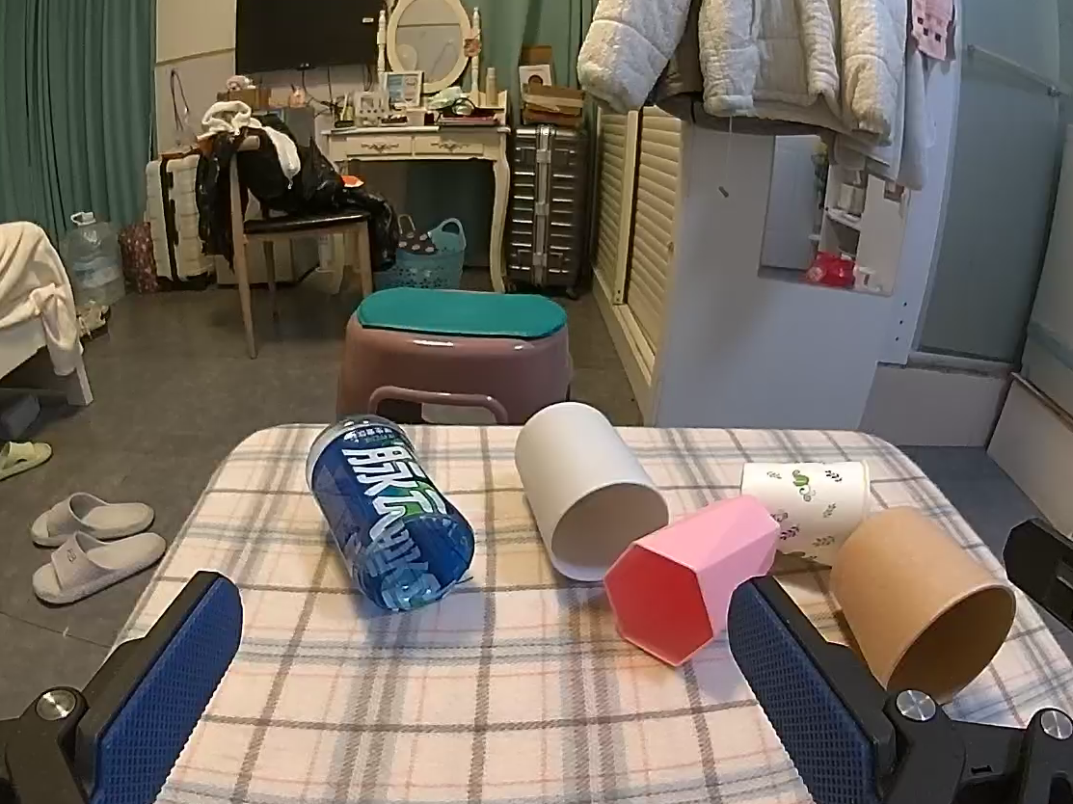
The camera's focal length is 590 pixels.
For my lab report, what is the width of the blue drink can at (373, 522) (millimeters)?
approx. 61 millimeters

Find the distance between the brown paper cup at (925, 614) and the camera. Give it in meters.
approx. 0.200 meters

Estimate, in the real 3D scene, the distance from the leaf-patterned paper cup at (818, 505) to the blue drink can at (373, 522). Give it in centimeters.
approx. 25.3 centimeters

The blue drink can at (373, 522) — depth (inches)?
approx. 11.1 inches

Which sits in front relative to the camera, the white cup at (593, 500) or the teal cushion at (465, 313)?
the white cup

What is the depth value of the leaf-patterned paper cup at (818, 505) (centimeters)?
approx. 30.8 centimeters

